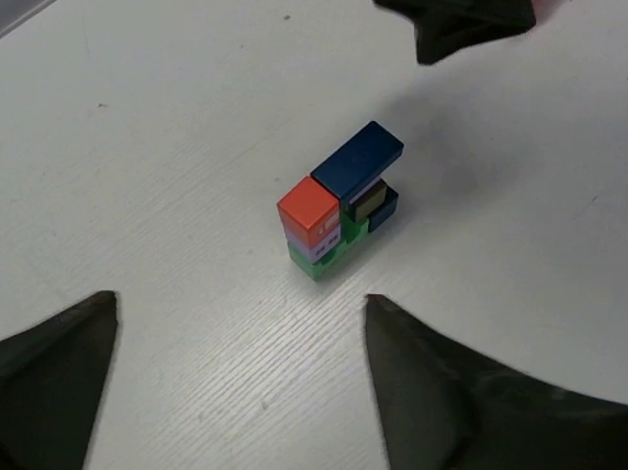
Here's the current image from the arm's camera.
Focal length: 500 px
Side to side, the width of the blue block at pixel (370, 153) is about 3.0 centimetres.
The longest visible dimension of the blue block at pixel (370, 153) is 5.7 centimetres.
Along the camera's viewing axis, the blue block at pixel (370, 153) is 33.1 centimetres out.
